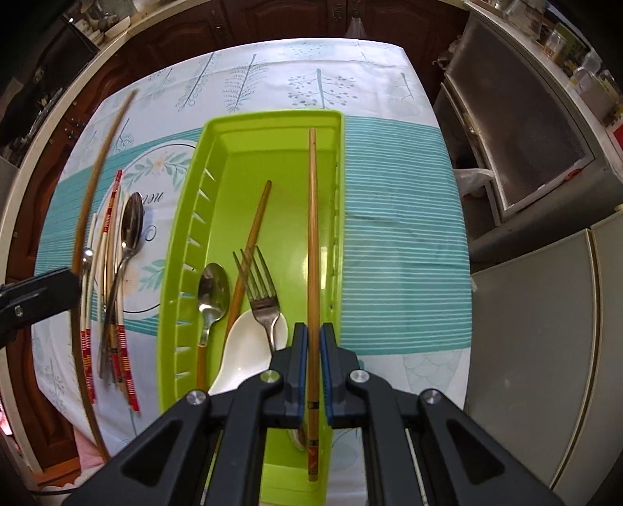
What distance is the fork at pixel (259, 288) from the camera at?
0.177 m
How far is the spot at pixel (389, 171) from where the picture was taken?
0.199 m
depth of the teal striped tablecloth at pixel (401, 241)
0.184 m
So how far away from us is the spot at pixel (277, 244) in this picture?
0.185 m
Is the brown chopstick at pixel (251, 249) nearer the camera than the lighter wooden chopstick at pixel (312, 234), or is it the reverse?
The lighter wooden chopstick
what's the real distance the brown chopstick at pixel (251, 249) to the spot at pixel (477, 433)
0.181 m
